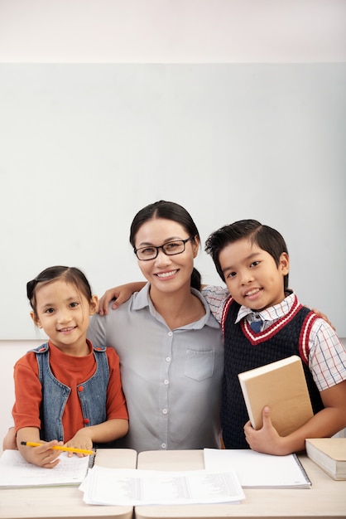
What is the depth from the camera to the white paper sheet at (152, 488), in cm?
113.0
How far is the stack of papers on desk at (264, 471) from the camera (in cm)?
123.7
